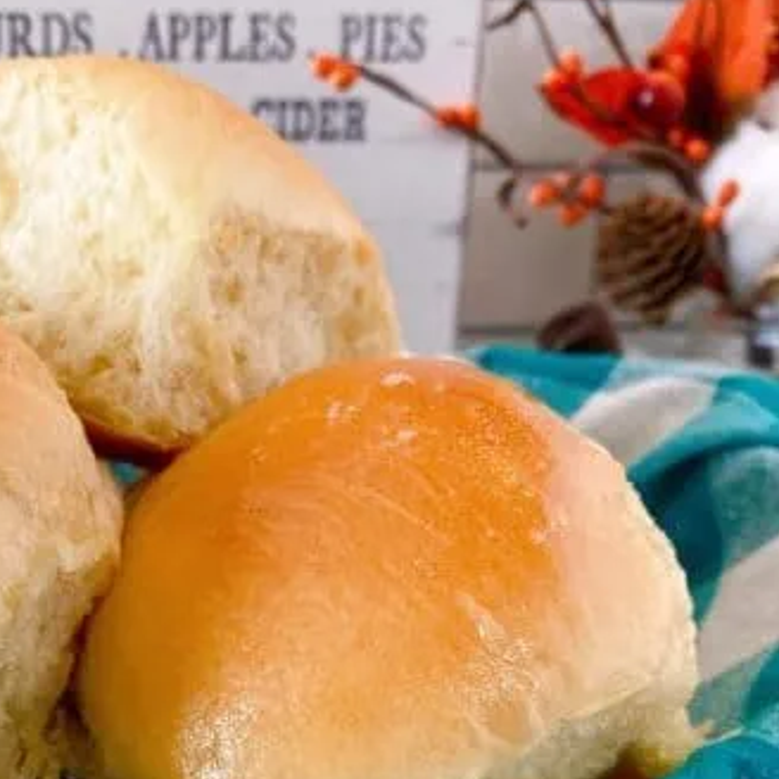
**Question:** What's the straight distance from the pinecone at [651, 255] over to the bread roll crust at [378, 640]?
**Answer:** 20.4 centimeters

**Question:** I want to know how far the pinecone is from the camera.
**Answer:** 44.4 centimeters

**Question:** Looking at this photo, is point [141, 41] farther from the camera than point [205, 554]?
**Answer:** yep

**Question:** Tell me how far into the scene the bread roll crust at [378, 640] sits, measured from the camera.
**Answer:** 26.8 centimeters

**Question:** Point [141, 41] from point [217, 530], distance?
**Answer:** 16.9 centimeters

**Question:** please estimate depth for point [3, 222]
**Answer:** 32.1 centimeters

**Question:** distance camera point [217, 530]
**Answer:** 28.0 centimeters

